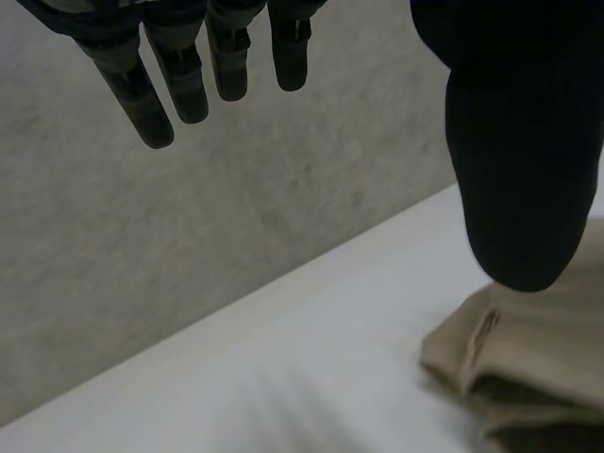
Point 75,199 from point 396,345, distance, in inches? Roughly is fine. About 21 in.
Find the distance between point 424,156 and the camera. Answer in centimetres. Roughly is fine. About 82 cm.
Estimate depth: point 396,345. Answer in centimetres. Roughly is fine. About 43 cm.
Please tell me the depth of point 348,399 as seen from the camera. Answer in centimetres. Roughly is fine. About 38 cm.
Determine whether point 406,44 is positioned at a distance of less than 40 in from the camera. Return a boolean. True
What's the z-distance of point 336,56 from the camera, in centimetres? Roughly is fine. About 72 cm.
